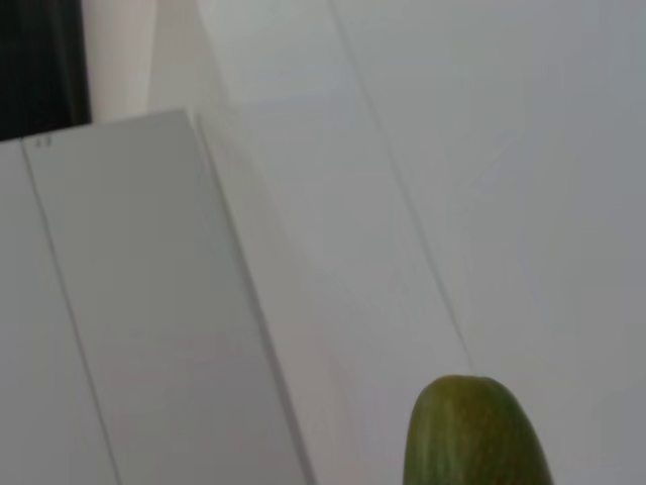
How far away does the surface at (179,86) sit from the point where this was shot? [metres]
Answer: around 1.109 metres
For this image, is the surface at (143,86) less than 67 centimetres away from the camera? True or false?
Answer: false
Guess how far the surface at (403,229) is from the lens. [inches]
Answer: around 22.4 inches
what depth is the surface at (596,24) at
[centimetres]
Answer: around 33.2 centimetres
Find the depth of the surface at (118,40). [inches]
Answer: around 56.4 inches
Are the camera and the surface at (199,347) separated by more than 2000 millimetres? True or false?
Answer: false
